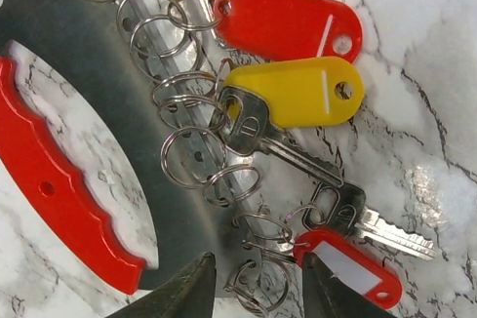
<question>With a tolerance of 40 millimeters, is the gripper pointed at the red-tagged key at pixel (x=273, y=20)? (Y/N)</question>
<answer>N</answer>
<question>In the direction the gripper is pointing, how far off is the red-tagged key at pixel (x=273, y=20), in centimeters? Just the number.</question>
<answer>4.3</answer>
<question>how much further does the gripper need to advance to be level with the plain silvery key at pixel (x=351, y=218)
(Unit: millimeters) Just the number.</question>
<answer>11</answer>
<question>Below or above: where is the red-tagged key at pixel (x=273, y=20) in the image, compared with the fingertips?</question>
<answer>above</answer>
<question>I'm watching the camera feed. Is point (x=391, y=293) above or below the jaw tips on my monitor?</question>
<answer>below</answer>
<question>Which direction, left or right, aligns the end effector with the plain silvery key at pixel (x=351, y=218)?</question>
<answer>right</answer>
